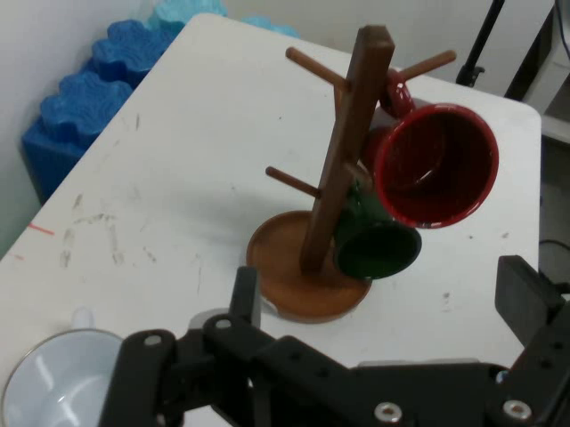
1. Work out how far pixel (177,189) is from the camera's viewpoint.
677 millimeters
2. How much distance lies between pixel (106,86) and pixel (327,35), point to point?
652 millimeters
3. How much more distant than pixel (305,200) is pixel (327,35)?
603 millimeters
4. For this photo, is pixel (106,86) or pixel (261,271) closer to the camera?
pixel (261,271)
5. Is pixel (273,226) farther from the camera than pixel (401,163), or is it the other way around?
pixel (273,226)
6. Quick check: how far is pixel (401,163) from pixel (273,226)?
192 millimeters
